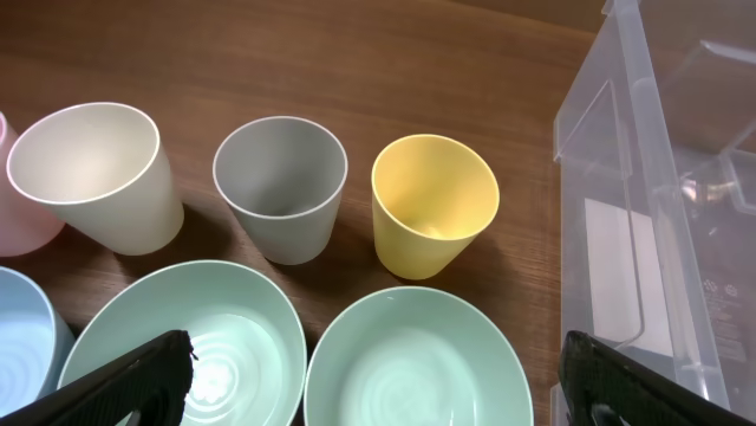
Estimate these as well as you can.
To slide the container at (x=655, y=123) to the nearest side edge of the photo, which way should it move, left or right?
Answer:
Right.
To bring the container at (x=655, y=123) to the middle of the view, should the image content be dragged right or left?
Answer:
Left.
